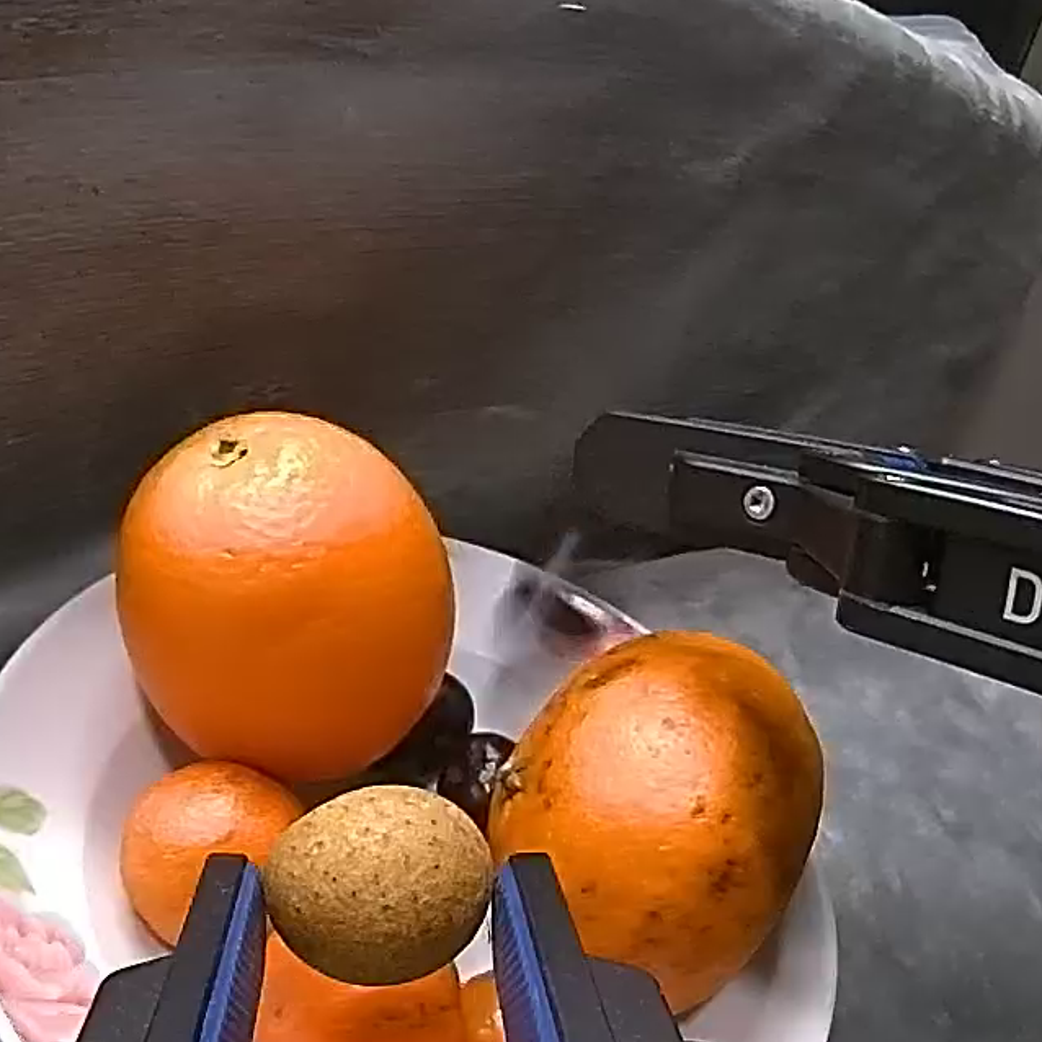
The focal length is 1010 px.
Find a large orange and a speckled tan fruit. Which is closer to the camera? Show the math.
Large orange: pixel (284, 575), depth ≈ 16.4 cm
Speckled tan fruit: pixel (376, 884), depth ≈ 11.3 cm
Compare the depths: 11.3 < 16.4
Closer to the camera: speckled tan fruit
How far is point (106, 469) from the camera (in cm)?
21.6
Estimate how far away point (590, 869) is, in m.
0.156
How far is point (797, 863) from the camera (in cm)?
16.1
